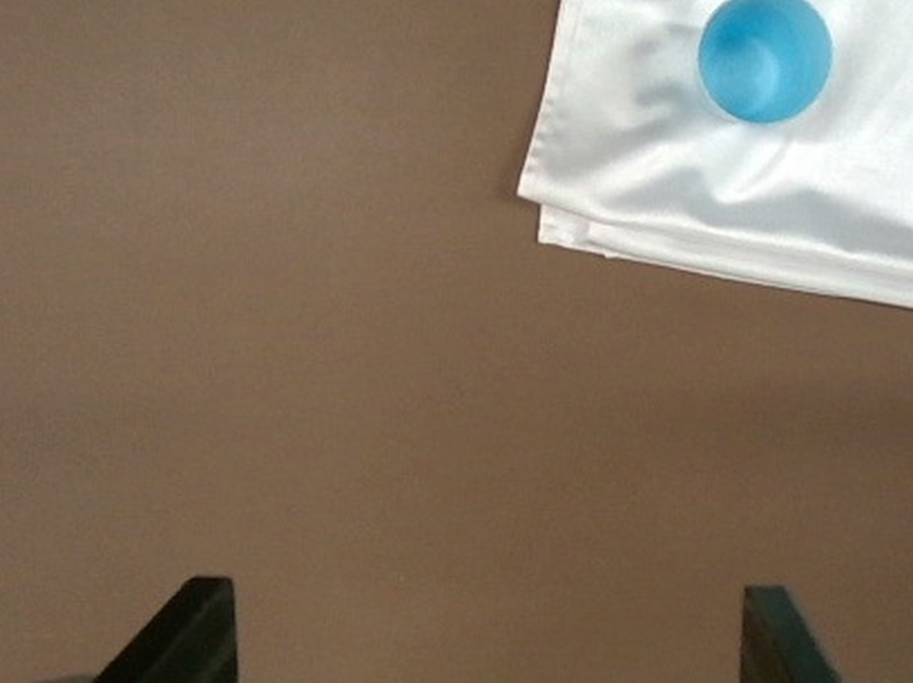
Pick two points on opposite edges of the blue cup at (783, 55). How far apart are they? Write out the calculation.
Real span ≈ 7.3 cm
Edge pixels: (699, 55), (831, 55)
Span in pixels = 831 - 699 = 132 px
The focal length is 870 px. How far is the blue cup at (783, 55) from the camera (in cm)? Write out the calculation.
Distance from the camera = focal length × real span / span in pixels = 870 × 7.3 / 132 = 48.1 cm
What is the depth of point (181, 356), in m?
0.596
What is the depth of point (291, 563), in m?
0.612
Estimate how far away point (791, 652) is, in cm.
12.6
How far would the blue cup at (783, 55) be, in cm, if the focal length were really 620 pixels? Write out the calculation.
Distance from the camera = focal length × real span / span in pixels = 620 × 7.3 / 132 = 34.3 cm
